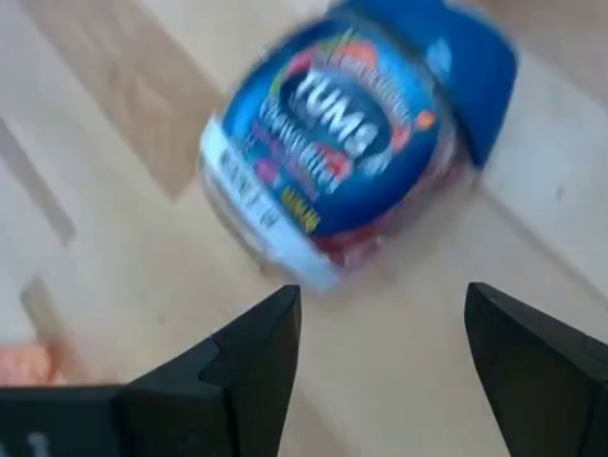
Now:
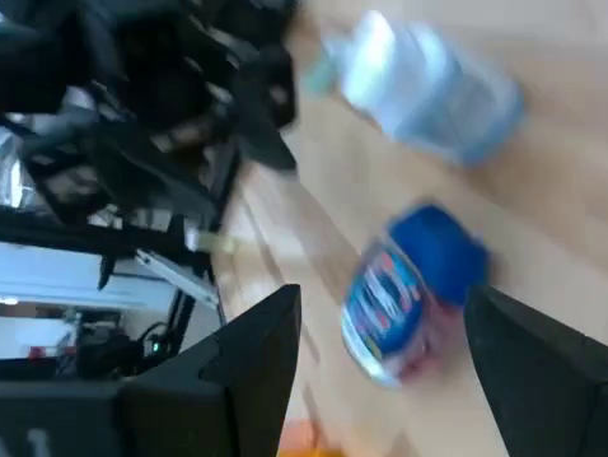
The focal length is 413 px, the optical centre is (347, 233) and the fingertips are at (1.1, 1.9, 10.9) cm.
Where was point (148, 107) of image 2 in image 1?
out of view
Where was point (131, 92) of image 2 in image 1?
out of view
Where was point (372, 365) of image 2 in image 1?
[287, 242]
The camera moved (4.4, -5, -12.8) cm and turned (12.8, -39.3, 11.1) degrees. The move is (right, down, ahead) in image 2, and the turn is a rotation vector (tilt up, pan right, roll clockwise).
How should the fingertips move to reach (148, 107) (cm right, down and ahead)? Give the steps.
Same point in image 1: out of view, so can't triangulate
Estimated depth ≈ 25.6 cm
Right of the camera ≈ -12.5 cm
Down from the camera ≈ -7.9 cm
Offset = (right, down, depth) - fingertips = (-12.5, -7.9, 25.6) - (1.1, 1.9, 10.9) = (-13.6, -9.8, 14.7) cm
Would the fingertips close on that exact spot? no
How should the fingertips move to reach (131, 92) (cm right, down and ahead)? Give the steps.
Same point in image 1: out of view, so can't triangulate
Estimated depth ≈ 25.2 cm
Right of the camera ≈ -13.3 cm
Down from the camera ≈ -8.7 cm
Offset = (right, down, depth) - fingertips = (-13.3, -8.7, 25.2) - (1.1, 1.9, 10.9) = (-14.4, -10.6, 14.3) cm
Would the fingertips close on that exact spot? no
